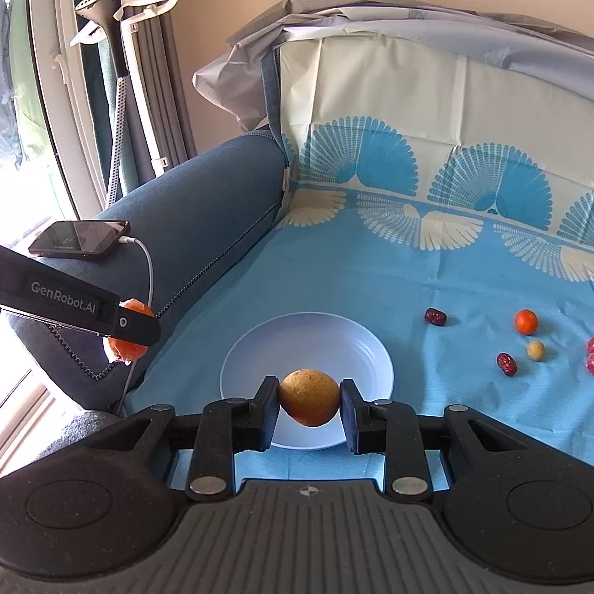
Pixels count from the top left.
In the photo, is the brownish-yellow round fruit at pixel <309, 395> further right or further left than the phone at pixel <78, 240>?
Right.
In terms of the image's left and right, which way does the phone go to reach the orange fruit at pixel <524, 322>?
Right.
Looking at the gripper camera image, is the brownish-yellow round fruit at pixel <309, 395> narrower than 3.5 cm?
Yes.
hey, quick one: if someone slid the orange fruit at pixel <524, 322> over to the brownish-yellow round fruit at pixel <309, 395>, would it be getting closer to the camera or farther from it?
Closer.
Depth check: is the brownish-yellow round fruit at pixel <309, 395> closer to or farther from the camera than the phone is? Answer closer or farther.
Closer.
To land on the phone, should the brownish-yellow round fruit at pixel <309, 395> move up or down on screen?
Up.
